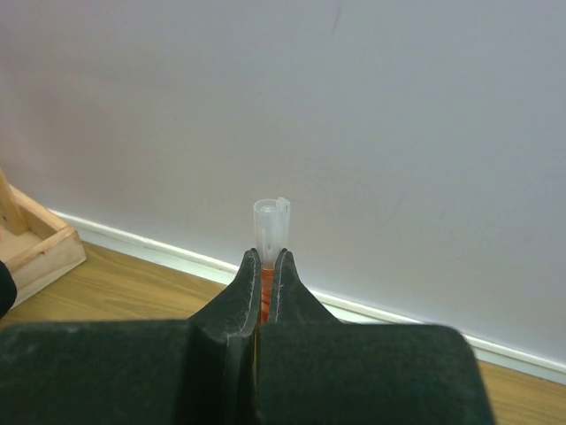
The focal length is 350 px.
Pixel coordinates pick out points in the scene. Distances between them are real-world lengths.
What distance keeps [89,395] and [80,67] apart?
1.424 feet

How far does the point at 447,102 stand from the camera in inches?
11.81

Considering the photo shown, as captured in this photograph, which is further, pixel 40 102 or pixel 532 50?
pixel 40 102

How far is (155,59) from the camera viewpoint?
1.130 feet

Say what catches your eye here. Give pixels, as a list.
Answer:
- clear cap (271, 226)

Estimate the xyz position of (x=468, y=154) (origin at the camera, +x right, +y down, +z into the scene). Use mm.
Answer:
(171, -56, 322)

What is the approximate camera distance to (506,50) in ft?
0.878

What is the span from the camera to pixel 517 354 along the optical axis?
446 millimetres

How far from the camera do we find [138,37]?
335mm

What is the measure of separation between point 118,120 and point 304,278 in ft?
0.993

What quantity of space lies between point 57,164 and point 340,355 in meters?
0.541

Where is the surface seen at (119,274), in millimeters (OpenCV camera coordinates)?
(-214, 77, 445)

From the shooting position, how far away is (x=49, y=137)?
0.441 m

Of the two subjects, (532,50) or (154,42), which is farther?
(154,42)

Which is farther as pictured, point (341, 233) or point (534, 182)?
point (341, 233)

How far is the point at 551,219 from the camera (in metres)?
0.339

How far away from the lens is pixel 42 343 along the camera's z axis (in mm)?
33

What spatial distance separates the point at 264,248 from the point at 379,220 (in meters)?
0.272
